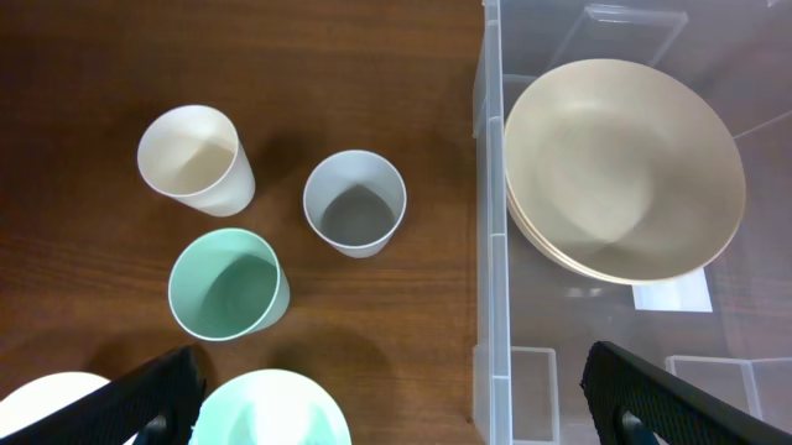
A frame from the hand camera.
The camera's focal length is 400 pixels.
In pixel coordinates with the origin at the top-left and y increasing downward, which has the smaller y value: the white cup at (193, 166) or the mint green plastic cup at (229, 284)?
the white cup
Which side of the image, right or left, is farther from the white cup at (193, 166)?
right
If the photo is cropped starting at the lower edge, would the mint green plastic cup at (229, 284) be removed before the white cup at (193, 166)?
yes
